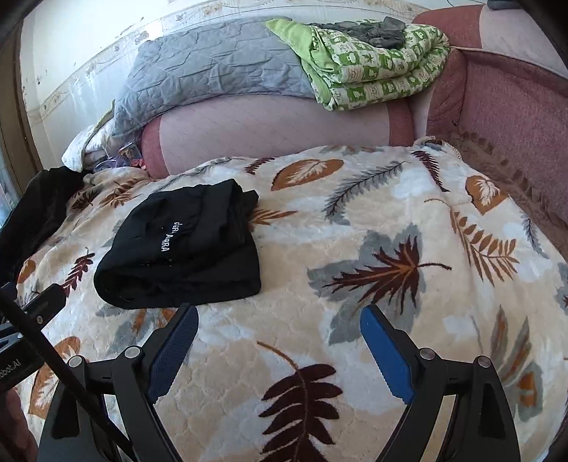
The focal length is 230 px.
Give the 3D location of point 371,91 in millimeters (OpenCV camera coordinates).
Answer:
(197, -317, 415)

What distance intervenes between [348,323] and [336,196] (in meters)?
0.21

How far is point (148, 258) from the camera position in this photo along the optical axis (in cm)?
18.6

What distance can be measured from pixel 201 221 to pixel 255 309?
0.364 ft

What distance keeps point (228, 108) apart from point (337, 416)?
24.02 inches

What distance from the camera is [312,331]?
175 millimetres

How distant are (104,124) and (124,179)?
10.35 inches

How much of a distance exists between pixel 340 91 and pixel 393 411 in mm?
530

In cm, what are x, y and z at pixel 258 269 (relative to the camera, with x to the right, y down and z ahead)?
(-2.5, 3.7, 21.5)

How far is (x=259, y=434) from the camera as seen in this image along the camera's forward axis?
10.7 centimetres

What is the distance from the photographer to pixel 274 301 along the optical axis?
203 mm

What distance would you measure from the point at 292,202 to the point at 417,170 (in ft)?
0.76

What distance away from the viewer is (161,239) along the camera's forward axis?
20.2 centimetres

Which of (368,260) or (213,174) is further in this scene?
(213,174)

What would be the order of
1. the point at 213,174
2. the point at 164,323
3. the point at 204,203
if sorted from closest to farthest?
1. the point at 164,323
2. the point at 204,203
3. the point at 213,174

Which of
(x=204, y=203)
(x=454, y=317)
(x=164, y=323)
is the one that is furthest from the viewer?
(x=204, y=203)

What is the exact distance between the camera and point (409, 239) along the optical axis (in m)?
0.24

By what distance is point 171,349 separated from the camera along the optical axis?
0.242 ft

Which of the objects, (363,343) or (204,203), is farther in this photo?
(204,203)

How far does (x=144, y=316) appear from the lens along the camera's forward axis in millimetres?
196

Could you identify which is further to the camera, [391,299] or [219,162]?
[219,162]

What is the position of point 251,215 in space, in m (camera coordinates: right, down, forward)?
(-0.046, -0.022, 0.313)

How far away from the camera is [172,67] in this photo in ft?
1.41
